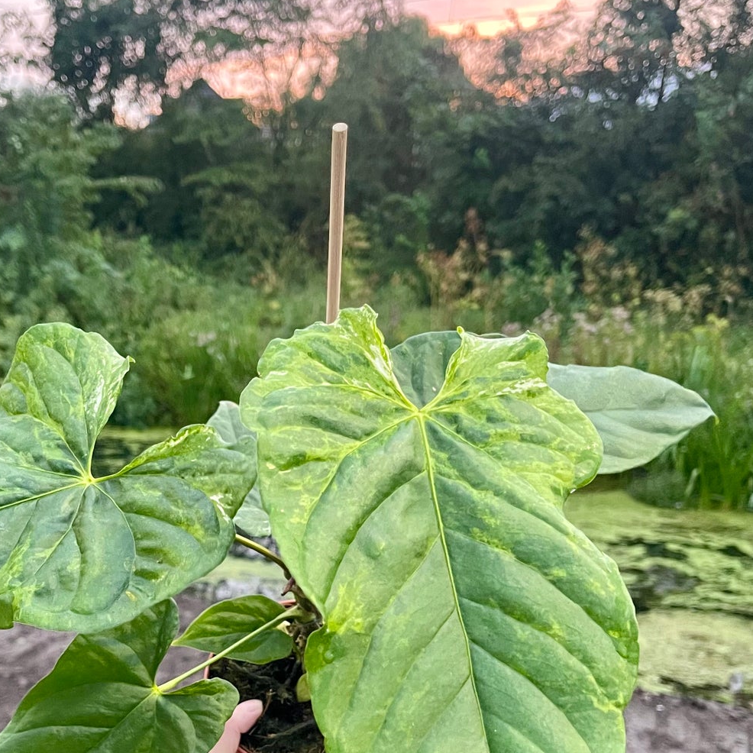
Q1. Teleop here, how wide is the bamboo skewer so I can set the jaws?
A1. I'd put it at 6 mm.

